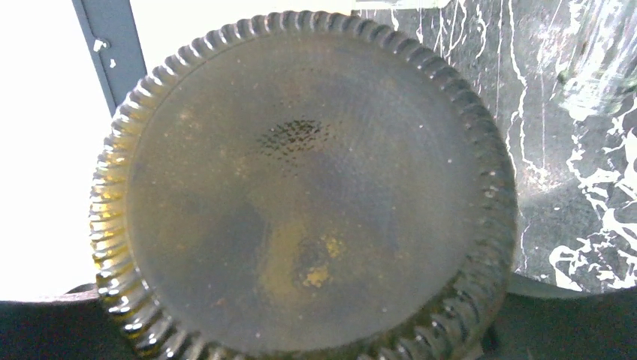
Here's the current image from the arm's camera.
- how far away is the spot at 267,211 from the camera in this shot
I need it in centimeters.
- approximately 6.9 centimeters
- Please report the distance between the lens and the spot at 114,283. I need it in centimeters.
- approximately 6.0 centimeters
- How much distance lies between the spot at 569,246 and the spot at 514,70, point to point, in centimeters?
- approximately 13.5 centimeters
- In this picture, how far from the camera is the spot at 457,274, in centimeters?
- approximately 6.3 centimeters
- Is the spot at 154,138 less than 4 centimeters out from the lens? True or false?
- false
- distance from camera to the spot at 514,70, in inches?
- approximately 9.6 inches
